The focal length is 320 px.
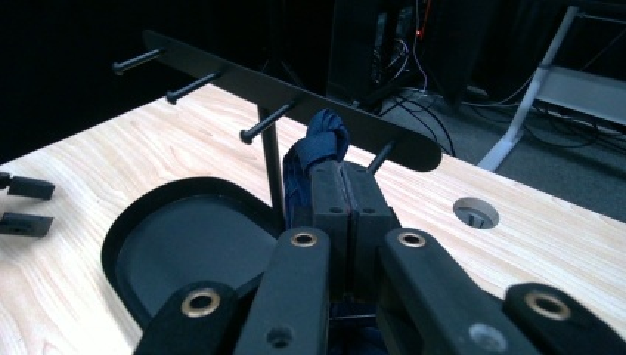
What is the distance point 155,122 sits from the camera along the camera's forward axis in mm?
532

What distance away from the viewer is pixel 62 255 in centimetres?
33.6

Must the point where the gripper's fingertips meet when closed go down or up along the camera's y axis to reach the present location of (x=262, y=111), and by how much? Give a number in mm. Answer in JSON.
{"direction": "up", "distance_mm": 53}

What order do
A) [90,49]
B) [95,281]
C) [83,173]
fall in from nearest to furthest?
[95,281] < [83,173] < [90,49]

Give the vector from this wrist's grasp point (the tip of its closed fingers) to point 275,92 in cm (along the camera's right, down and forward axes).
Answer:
(-3.2, -5.9, 8.7)

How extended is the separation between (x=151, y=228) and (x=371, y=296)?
1.101 feet

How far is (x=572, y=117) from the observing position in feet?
5.335

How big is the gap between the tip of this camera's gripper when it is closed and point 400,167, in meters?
0.335

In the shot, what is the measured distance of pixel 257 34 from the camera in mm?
1555

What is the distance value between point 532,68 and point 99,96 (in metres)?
1.861

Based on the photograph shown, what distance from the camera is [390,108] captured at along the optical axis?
5.799ft

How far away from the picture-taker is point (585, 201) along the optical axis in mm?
1245

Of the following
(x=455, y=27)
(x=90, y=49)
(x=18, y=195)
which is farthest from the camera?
(x=455, y=27)

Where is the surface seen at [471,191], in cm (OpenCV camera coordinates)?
(19.5, 1.8, 39.3)

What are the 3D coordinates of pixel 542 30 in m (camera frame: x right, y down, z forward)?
(1.057, -0.674, 1.462)

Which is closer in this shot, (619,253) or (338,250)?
(338,250)

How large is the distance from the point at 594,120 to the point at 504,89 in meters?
0.433

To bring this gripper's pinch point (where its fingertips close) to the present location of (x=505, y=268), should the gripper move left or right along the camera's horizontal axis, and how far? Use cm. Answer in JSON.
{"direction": "right", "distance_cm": 18.0}

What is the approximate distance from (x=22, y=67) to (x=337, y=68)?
3.649ft

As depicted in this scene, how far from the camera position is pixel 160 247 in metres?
0.337

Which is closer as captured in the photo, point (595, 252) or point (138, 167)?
point (595, 252)

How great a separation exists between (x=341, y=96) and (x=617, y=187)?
122.3 cm

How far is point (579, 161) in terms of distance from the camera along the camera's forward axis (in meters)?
1.424

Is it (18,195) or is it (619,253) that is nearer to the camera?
(619,253)

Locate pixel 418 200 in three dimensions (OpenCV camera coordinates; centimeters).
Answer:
(12.7, 2.8, 38.3)

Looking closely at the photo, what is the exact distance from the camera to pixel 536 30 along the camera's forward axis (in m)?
1.480

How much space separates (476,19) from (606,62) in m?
0.604
